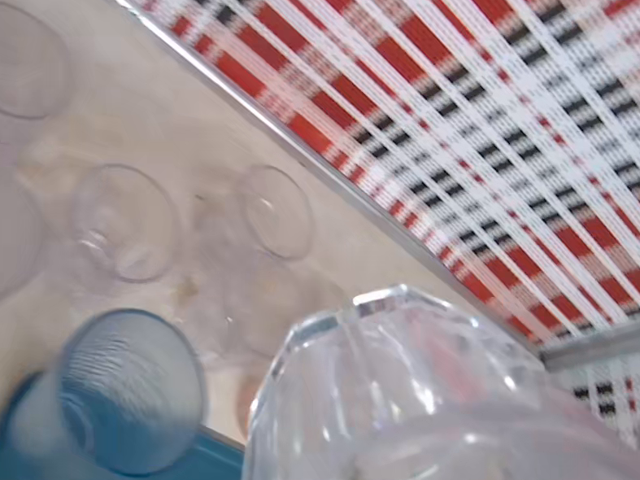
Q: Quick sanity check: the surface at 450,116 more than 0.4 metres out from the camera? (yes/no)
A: yes
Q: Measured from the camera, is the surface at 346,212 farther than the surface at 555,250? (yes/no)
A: no
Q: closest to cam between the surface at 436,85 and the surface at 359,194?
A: The surface at 436,85.
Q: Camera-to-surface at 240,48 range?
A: About 0.654 metres from the camera.
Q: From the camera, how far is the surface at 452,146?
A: 0.726 metres from the camera.
